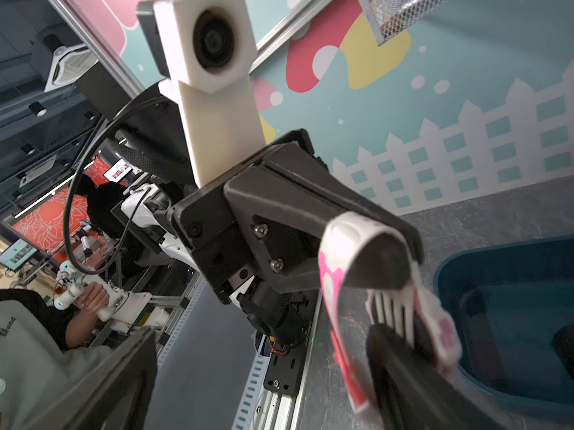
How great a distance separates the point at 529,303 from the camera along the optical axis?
0.336 meters

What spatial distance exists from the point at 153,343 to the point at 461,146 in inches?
22.49

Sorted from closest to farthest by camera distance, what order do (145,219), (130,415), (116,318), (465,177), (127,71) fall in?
(130,415) → (145,219) → (465,177) → (127,71) → (116,318)

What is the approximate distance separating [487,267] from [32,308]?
3.790 ft

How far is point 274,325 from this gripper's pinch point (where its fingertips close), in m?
0.331

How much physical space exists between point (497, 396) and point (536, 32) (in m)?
0.434

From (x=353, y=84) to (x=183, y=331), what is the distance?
0.747 m

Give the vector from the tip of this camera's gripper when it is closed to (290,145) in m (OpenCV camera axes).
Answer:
(0.011, -0.080, 0.024)

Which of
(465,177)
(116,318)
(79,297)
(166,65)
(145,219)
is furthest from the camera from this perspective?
(116,318)

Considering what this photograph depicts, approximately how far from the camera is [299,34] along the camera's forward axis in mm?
430

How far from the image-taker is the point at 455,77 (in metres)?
0.419

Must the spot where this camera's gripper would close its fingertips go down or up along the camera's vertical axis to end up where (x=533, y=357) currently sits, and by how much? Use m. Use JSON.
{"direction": "down", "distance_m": 0.099}

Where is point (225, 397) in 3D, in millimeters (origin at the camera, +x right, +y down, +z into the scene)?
(-124, 336, 474)

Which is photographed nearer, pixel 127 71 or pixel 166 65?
pixel 166 65

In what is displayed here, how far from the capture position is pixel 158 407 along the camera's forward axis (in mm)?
549

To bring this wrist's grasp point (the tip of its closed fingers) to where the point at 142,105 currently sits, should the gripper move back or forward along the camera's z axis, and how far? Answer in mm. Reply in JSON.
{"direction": "forward", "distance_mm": 65}

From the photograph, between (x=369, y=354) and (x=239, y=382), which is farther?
(x=239, y=382)

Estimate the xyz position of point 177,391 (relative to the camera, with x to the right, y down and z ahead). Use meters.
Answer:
(-0.262, 0.389, 0.554)

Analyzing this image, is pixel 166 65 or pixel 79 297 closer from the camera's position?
pixel 166 65

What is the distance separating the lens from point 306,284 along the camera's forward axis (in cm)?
12.1

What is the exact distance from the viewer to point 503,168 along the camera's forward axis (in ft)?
1.623

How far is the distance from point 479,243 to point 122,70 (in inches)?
32.56

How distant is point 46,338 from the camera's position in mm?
687

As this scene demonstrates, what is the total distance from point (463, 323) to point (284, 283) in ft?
1.110

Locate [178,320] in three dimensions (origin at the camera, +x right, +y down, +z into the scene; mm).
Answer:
(-356, 320, 758)

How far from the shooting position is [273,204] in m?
0.099

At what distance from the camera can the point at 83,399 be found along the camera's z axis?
0.187 feet
